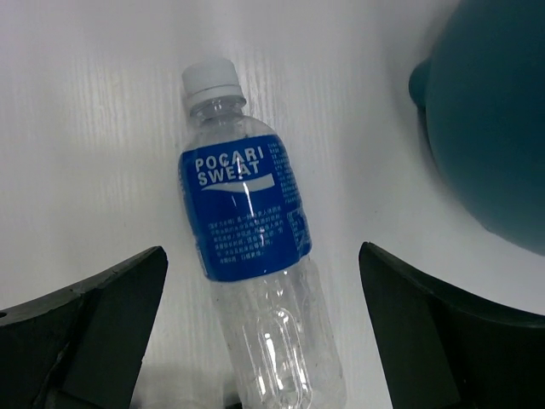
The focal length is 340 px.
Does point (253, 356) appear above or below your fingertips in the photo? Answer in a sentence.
Point (253, 356) appears below the fingertips in the photo.
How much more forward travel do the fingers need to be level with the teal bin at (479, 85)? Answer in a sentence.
Moving straight along its axis, the tool tip reaches the level of the teal bin at (479, 85) after 0.073 meters.
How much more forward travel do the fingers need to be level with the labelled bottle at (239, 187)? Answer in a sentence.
Moving straight along its axis, the tool tip reaches the level of the labelled bottle at (239, 187) after 0.033 meters.
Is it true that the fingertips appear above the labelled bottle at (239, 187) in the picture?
No.
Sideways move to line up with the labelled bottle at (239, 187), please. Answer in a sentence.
Seen from the wrist camera, the labelled bottle at (239, 187) is offset from the fingertips by 0.011 meters left.
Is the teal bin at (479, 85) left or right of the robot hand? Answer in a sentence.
In the photo, the teal bin at (479, 85) is found to the right of the gripper.
